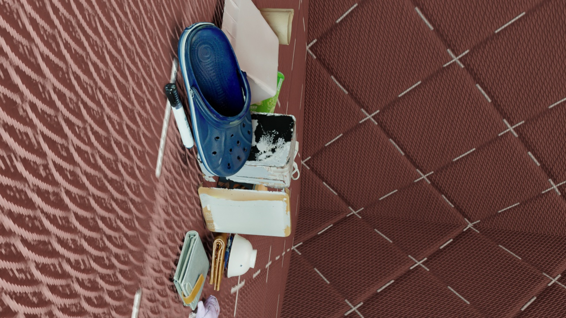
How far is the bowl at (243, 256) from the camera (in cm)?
109.4
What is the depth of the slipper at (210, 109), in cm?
64.5
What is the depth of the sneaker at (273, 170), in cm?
97.6
